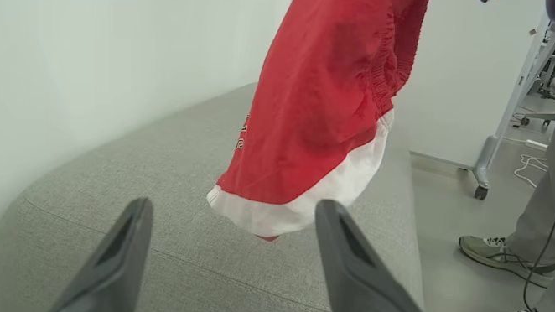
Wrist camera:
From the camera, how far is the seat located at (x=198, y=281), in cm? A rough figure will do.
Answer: 44cm
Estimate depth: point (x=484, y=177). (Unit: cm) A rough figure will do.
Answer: 185cm
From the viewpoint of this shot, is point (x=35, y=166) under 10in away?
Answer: nope
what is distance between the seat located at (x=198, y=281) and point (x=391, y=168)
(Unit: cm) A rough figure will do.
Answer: 50cm
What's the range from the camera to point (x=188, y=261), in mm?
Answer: 453mm
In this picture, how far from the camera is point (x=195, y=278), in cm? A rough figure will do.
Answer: 44cm
